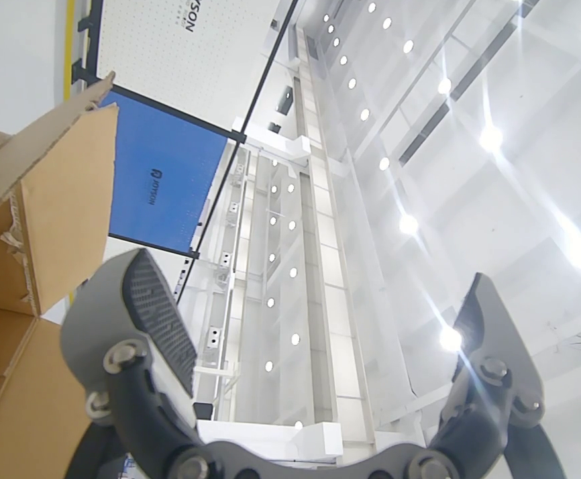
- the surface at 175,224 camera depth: 3.1 metres
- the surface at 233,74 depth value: 2.3 metres
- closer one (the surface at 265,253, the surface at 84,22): the surface at 84,22
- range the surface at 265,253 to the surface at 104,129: 7.8 metres
